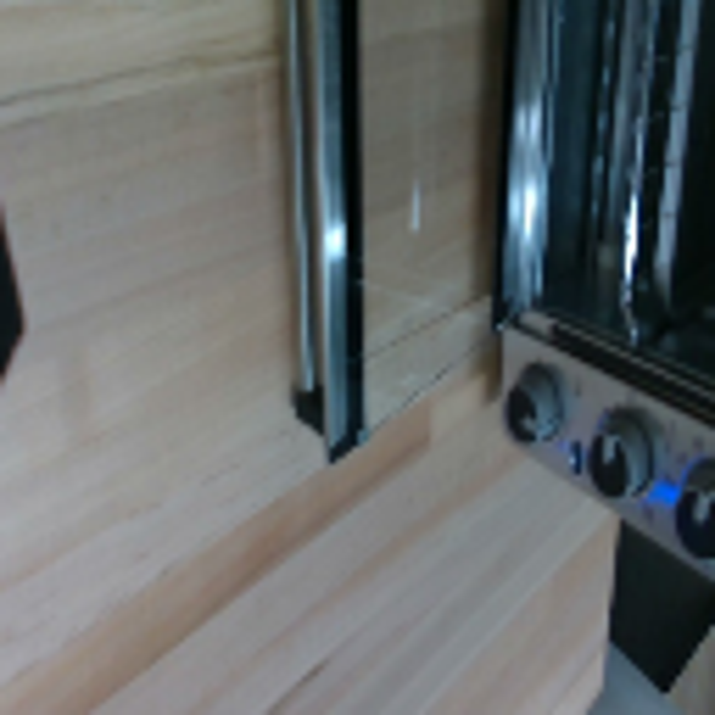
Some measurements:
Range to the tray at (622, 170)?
52.7 centimeters
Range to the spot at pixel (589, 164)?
53.2 centimeters
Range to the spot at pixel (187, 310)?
35.7 centimeters
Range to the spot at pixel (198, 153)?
34.4 centimeters
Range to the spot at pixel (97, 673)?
36.4 centimeters
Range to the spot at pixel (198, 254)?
35.4 centimeters
